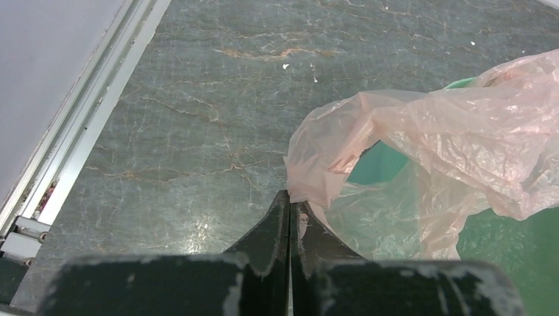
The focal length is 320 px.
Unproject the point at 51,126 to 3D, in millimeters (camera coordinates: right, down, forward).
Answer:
(-292, -40, 418)

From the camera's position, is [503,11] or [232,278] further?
[503,11]

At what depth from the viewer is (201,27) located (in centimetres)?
45.0

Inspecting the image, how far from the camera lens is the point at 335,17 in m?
0.485

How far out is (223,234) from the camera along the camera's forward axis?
386mm

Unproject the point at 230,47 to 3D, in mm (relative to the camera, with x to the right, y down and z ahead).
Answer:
(-68, -155, 448)

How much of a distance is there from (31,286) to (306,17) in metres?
0.481

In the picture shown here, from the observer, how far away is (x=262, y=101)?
1.426 feet

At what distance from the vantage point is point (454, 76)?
0.488 metres

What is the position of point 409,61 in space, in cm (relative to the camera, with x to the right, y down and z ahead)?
(20.2, -15.1, 48.3)

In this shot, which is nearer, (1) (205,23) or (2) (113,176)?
(2) (113,176)

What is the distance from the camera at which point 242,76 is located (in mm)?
440

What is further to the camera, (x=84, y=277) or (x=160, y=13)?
(x=160, y=13)

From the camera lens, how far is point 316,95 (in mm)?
448

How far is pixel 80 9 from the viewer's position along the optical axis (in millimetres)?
412

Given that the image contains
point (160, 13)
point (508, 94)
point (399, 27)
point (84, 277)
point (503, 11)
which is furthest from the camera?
point (503, 11)

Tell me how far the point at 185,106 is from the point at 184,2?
16.0 centimetres

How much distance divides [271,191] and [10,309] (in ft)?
0.983

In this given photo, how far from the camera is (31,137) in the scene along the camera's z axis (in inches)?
15.98

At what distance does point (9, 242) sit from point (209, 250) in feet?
0.739

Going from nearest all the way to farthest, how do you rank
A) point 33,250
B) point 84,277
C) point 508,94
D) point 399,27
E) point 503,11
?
1. point 84,277
2. point 508,94
3. point 33,250
4. point 399,27
5. point 503,11

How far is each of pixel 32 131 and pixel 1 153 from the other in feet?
0.142

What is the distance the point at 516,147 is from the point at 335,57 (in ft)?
1.147
